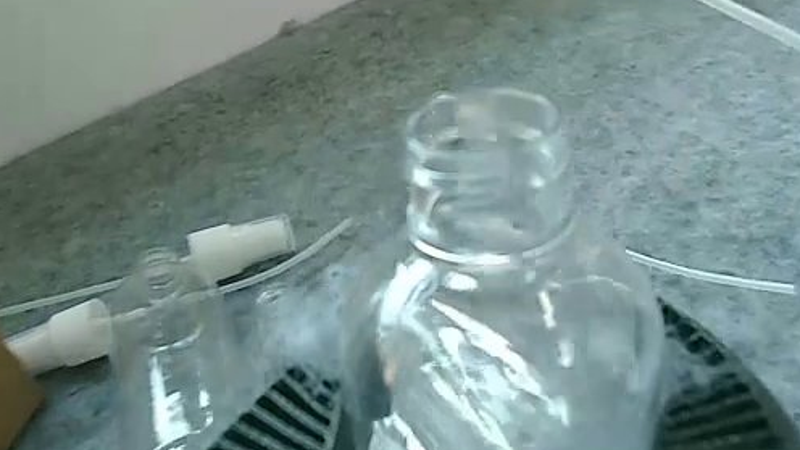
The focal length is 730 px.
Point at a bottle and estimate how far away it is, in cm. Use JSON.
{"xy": [505, 355], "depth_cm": 10.8}
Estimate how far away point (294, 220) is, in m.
0.33
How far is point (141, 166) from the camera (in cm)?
39.1
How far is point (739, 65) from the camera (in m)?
0.36
